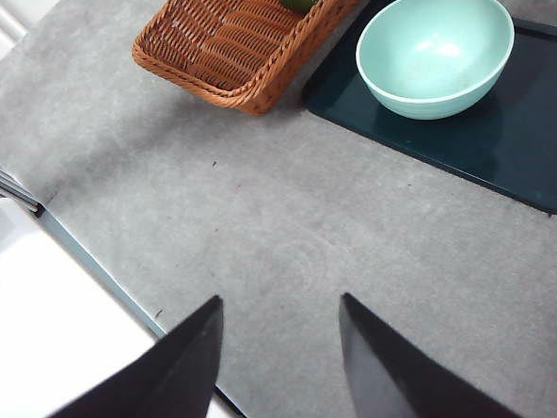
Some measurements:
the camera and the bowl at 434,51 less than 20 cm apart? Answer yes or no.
No

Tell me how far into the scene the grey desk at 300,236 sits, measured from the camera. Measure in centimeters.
About 37 cm

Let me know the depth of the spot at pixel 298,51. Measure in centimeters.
About 42 cm

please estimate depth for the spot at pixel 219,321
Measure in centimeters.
About 11 cm

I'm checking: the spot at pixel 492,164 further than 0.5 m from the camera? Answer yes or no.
No

